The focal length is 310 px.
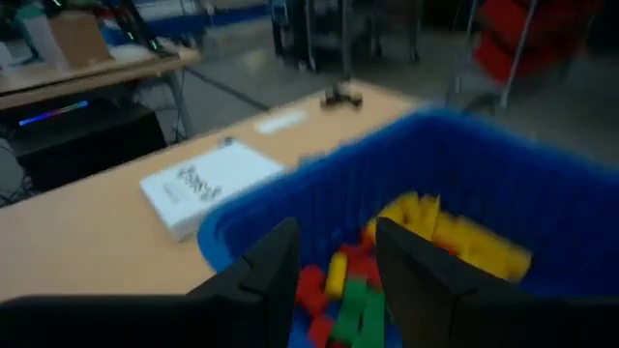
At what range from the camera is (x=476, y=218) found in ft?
1.741

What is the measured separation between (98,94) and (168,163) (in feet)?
4.322

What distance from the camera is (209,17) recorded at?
4.614 m

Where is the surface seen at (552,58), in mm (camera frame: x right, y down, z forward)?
(2010, -987, 2580)

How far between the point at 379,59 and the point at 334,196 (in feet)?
12.410

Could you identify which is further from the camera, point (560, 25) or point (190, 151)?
point (560, 25)

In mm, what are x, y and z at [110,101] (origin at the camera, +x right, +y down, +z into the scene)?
(-1147, -433, 1771)

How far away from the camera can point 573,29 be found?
8.624 ft

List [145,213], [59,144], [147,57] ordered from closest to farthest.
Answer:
[145,213] < [59,144] < [147,57]

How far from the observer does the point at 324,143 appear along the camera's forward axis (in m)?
0.930

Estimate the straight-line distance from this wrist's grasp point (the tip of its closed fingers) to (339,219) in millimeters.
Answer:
388

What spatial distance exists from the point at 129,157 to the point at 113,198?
0.918 meters

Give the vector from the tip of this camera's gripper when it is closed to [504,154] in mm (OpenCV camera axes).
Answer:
(271, -52, 344)

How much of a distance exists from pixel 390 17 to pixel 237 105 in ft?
6.766

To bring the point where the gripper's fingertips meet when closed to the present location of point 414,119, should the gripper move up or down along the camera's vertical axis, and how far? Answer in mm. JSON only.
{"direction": "up", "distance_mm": 111}

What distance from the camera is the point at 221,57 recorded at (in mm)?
4407

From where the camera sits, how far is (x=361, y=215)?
53.0 cm

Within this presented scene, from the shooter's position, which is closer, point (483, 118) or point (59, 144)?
point (59, 144)

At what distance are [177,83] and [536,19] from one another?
2.628m

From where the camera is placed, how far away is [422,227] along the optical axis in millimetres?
546

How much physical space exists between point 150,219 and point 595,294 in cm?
80.8

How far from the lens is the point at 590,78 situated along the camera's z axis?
301.9 cm

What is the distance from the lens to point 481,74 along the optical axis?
2.728 m

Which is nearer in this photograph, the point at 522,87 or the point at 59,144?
the point at 59,144

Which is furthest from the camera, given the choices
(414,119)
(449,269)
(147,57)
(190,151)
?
(147,57)

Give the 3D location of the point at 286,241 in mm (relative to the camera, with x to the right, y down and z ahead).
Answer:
(-7, 17, 83)

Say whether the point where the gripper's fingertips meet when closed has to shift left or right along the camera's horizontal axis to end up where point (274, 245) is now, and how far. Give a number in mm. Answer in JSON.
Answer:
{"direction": "left", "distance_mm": 20}
